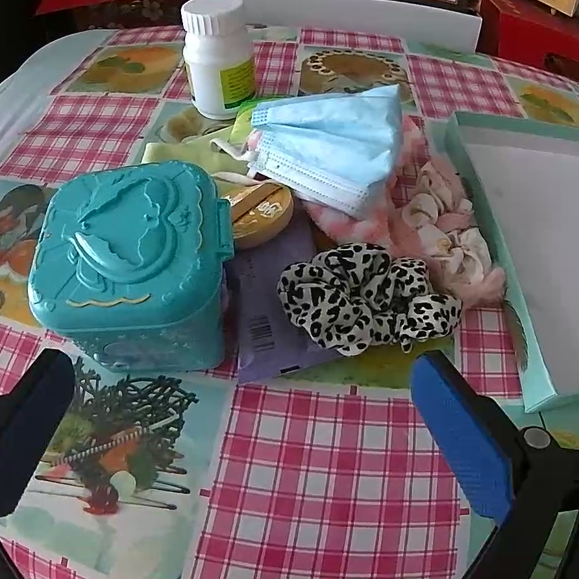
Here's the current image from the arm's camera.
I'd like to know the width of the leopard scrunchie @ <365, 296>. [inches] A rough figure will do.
Approximately 2 in
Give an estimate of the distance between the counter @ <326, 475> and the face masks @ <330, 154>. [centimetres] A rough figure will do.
Approximately 16 cm
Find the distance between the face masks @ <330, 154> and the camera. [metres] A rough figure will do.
Approximately 0.20 m
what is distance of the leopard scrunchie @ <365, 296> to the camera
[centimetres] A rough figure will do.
Approximately 19 cm
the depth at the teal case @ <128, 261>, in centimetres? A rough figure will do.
Approximately 14 cm
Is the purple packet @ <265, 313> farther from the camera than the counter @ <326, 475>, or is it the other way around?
The purple packet
